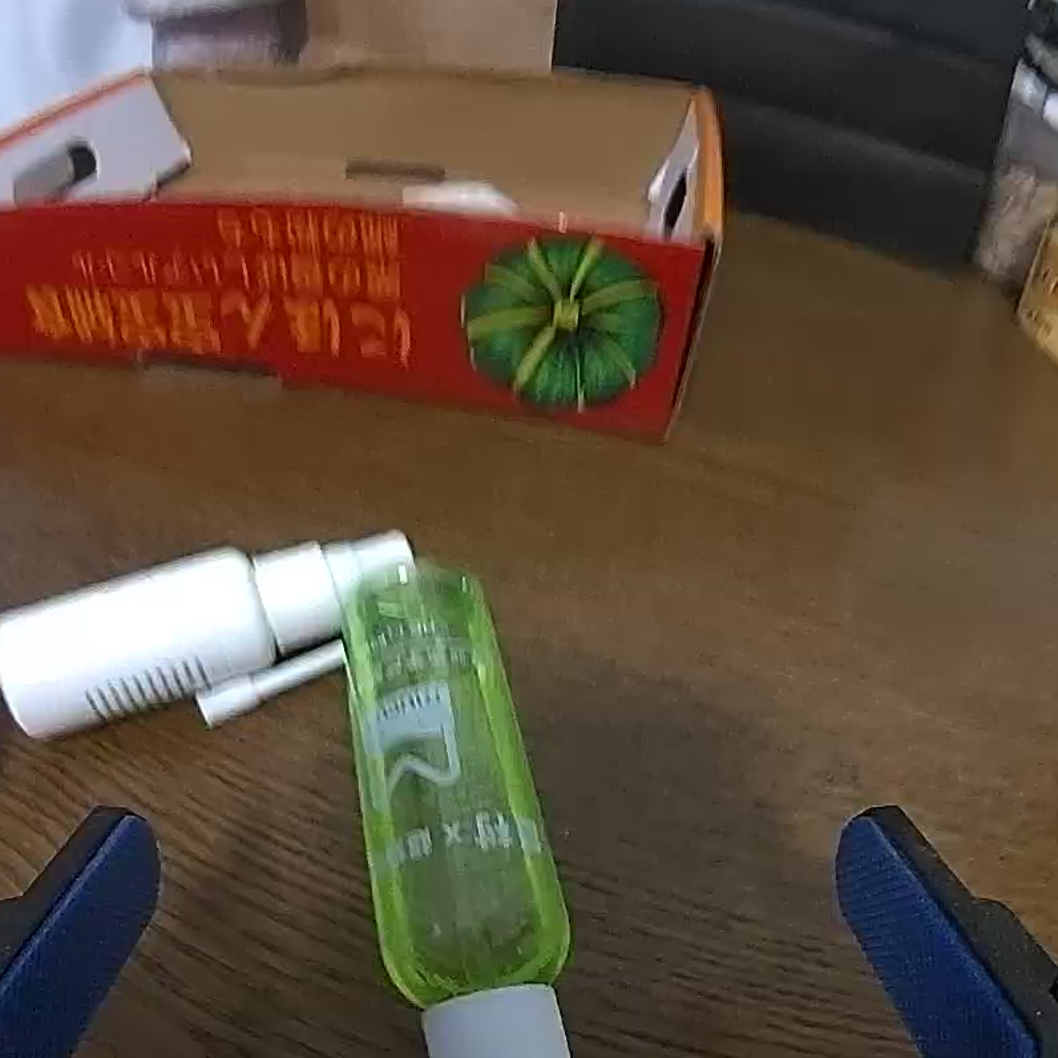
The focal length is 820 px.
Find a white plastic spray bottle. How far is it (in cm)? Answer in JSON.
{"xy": [166, 641], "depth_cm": 15.8}
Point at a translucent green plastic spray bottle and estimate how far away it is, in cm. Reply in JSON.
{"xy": [457, 796], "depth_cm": 13.0}
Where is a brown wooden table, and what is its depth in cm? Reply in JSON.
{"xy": [844, 624], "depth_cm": 20.0}
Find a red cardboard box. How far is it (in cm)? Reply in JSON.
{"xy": [297, 307], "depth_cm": 23.9}
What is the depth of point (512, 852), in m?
0.127
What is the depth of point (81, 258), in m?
0.236
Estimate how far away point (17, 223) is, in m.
0.227
